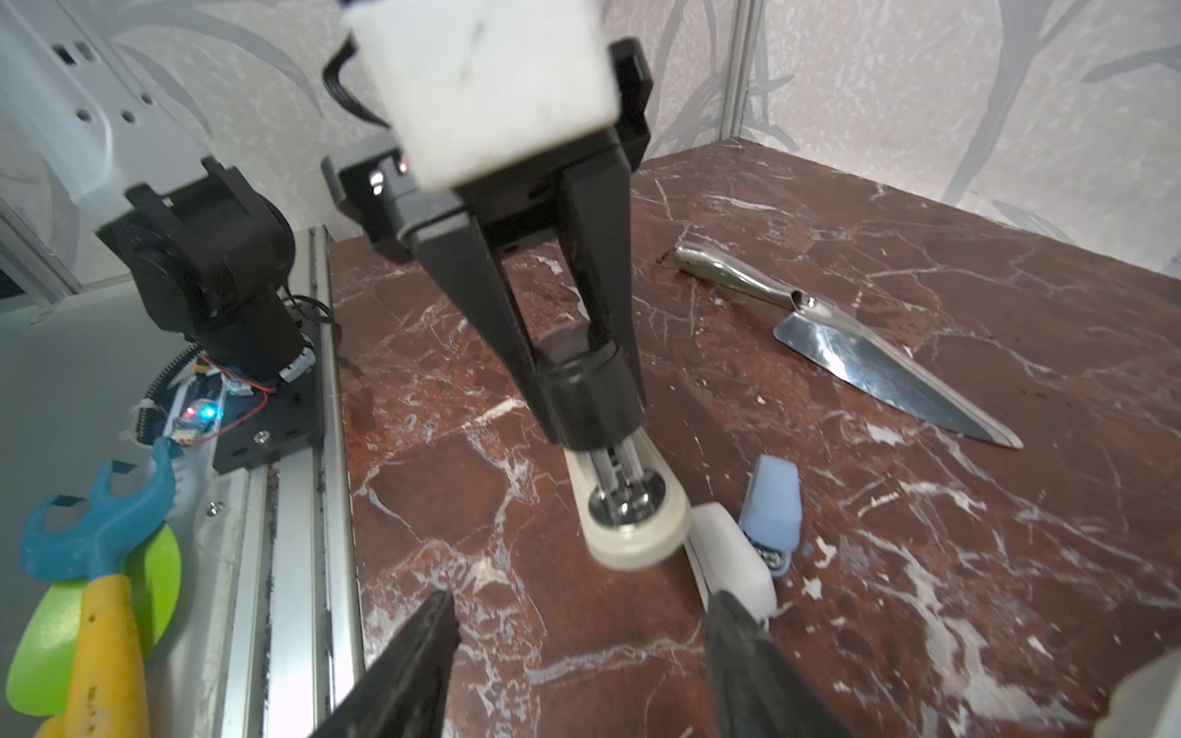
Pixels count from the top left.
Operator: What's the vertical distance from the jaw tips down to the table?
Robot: About 13.4cm
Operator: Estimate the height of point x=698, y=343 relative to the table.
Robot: About 0.0cm
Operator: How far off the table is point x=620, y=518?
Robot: About 11.6cm
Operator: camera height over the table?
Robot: About 23.4cm
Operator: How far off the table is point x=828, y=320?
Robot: About 2.4cm
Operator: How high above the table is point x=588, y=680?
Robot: About 0.0cm
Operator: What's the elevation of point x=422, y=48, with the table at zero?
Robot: About 22.9cm
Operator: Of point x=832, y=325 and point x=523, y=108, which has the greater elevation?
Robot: Point x=523, y=108
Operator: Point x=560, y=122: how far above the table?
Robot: About 22.0cm
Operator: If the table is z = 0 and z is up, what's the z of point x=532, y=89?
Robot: About 22.3cm
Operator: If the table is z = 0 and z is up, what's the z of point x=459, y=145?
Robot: About 21.9cm
